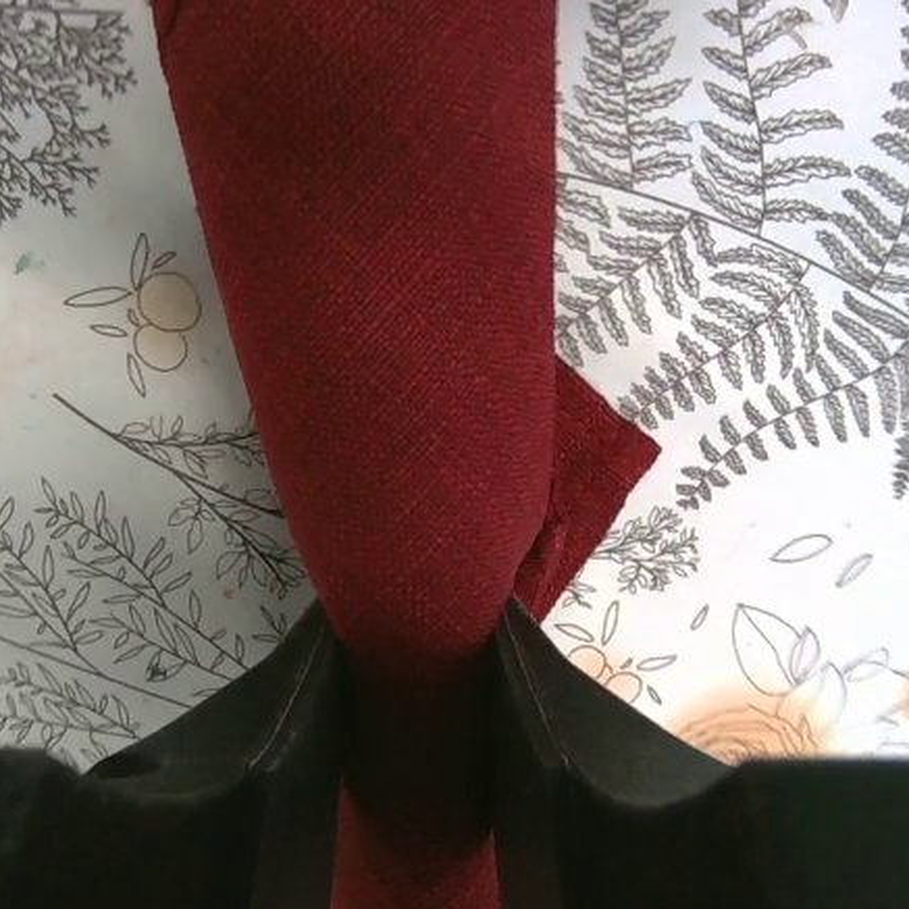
Operator: How far from the tips of my gripper is the napkin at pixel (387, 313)? Answer in centimeters. No need to be exact. Just the number.
Robot: 6
